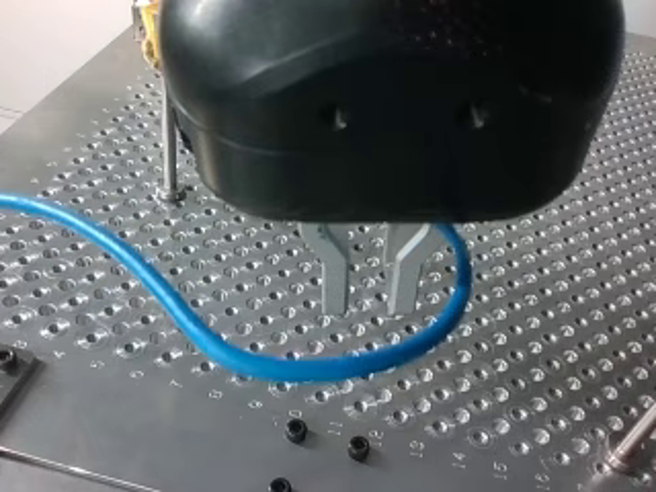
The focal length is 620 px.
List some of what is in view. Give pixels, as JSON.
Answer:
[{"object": "blue cable", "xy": [187, 329]}]

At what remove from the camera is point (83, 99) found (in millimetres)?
490

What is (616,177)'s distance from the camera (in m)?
0.513

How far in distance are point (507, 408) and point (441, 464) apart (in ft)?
0.173

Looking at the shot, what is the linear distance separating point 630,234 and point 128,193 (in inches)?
13.93

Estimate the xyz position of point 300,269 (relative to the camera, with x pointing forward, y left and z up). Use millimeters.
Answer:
(380, 17, -14)

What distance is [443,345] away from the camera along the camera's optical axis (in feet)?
1.149

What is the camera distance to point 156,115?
0.488 meters

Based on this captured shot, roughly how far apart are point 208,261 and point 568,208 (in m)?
0.273

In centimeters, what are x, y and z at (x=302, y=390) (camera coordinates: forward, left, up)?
(31.2, 1.3, -7.3)

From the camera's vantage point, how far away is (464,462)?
29.4 cm

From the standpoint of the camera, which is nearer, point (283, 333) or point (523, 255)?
point (283, 333)

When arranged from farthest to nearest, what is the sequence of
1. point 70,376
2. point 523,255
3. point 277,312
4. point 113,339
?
point 523,255 → point 277,312 → point 113,339 → point 70,376

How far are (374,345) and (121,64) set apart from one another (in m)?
0.354

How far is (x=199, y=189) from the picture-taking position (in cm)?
42.4

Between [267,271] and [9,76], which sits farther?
[9,76]

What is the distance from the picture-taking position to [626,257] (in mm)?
438

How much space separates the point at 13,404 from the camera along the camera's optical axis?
0.281m
